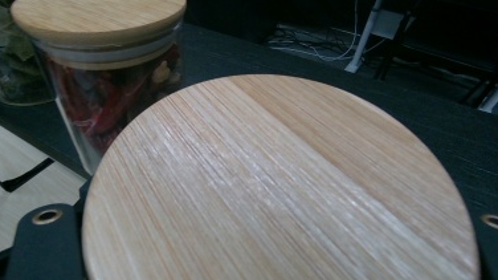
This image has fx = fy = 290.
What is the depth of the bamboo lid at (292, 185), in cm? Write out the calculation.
Real span ≈ 8.6 cm
Edge pixels: (92, 185), (454, 185)
Span in the image = 454 − 92 = 362 px
Depth = focal length × real span / span in the image = 290 × 8.6 / 362 = 6.9 cm
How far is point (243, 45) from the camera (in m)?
0.281
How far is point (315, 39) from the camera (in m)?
2.194
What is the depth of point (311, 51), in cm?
205.9
